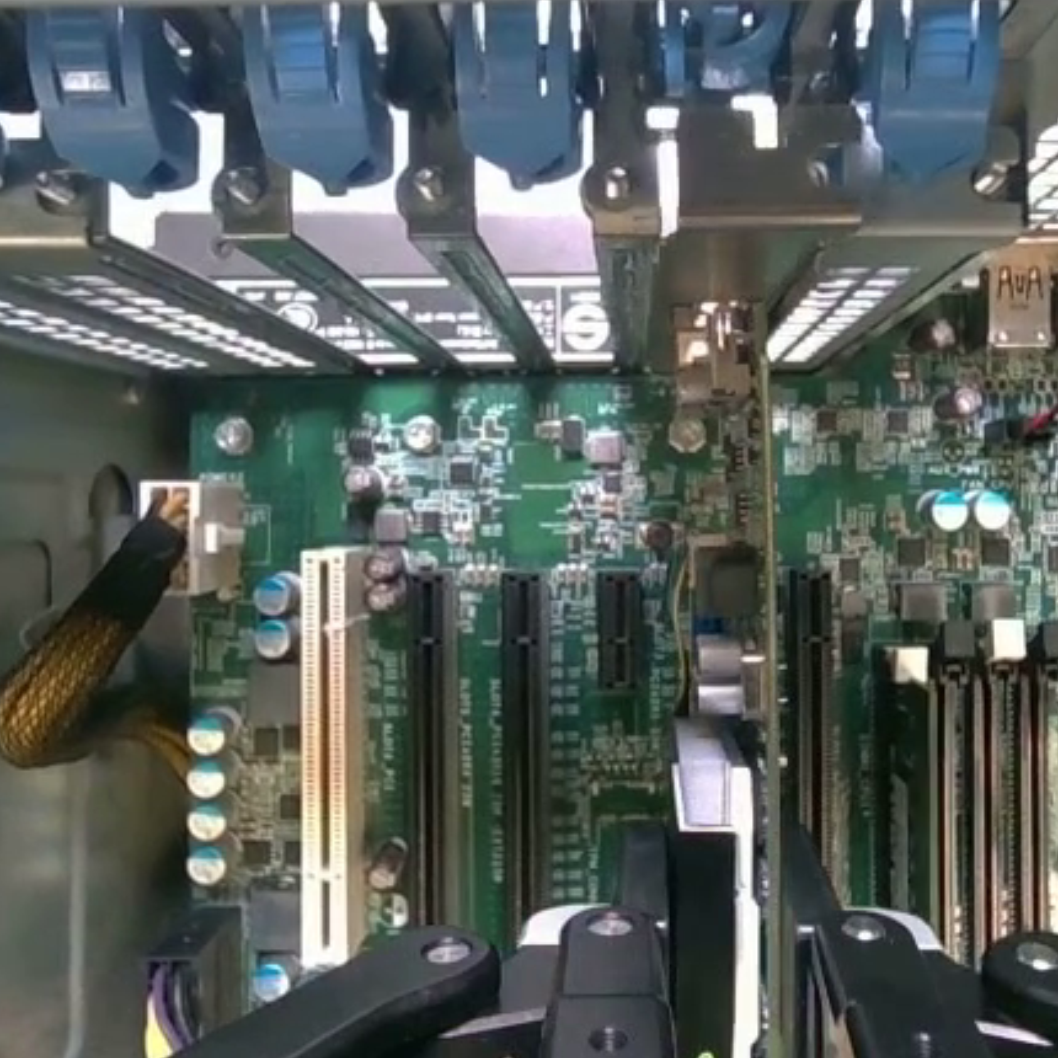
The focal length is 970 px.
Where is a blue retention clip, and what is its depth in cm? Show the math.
Position in the image: (520, 79)
Edges: (457, 99), (574, 88)
Span in the image = √((574 − 457)² + (99 − 88)²) = 118 px
Real span ≈ 1.1 cm
Distance = focal length × real span ÷ span in the image = 970 × 1.1 ÷ 118 = 9.0 cm
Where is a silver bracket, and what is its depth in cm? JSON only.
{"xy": [768, 171], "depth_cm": 10.5}
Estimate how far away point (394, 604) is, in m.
0.21
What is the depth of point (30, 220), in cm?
10.5
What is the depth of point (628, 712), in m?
0.21
